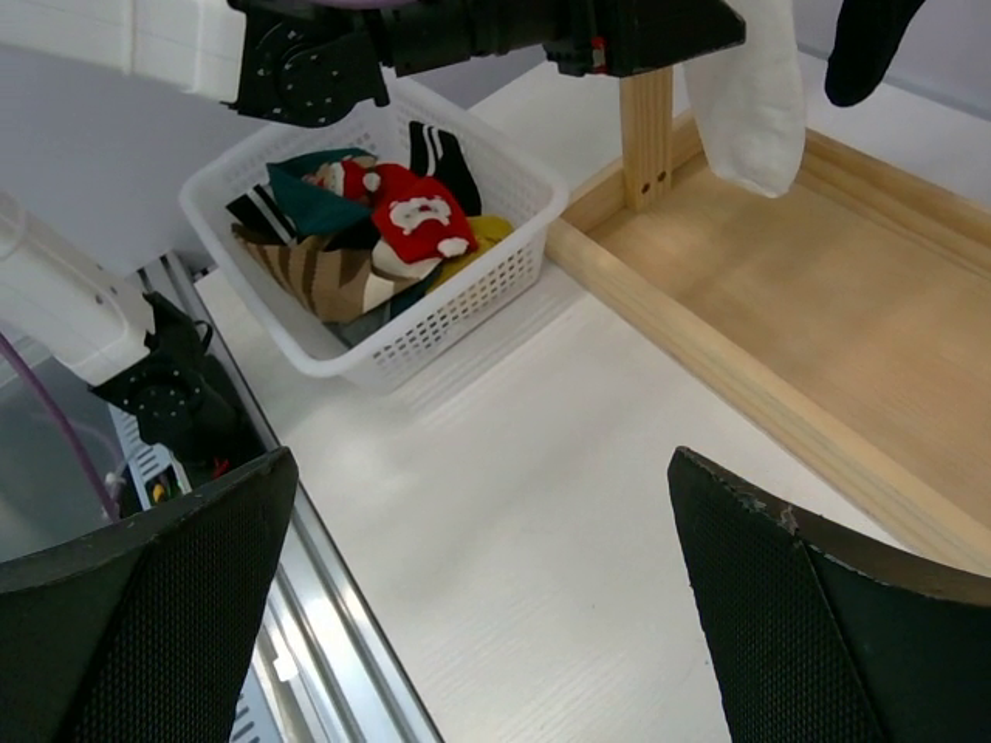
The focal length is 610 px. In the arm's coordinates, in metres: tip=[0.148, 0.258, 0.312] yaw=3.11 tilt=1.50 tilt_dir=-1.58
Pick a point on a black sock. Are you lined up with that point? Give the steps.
Black sock: pixel (872, 27)
Where the gripper would land if lowered vertically: (584, 676)
Error right in the image ≈ 0.215 m
Error up in the image ≈ 0.306 m
Image right, in the arm's axes = (cos(yaw), sin(yaw)) = (cos(3.11), sin(3.11)) = (-1.000, 0.032)
Image up, in the arm's axes = (-sin(yaw), cos(yaw)) = (-0.032, -1.000)
Move = error right × image right + error up × image up = 0.215 × (-1.000, 0.032) + 0.306 × (-0.032, -1.000) = (-0.225, -0.299) m
Target = tip + move = (0.148, 0.258) + (-0.225, -0.299) = (-0.077, -0.041) m
Distance to move = √((-0.225)² + (-0.299)²) = 0.374 m
Lined up (within 0.02 m)? 0.374 ≥ 0.02, so no
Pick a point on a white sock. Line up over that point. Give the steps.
White sock: pixel (745, 89)
Where the gripper would land if lowered vertically: (584, 676)
Error right in the image ≈ 0.146 m
Error up in the image ≈ 0.305 m
Image right, in the arm's axes = (cos(yaw), sin(yaw)) = (cos(3.11), sin(3.11)) = (-1.000, 0.032)
Image up, in the arm's axes = (-sin(yaw), cos(yaw)) = (-0.032, -1.000)
Move = error right × image right + error up × image up = 0.146 × (-1.000, 0.032) + 0.305 × (-0.032, -1.000) = (-0.156, -0.300) m
Target = tip + move = (0.148, 0.258) + (-0.156, -0.300) = (-0.008, -0.042) m
Distance to move = √((-0.156)² + (-0.300)²) = 0.338 m
Already lined up (within 0.02 m)? 0.338 ≥ 0.02, so no
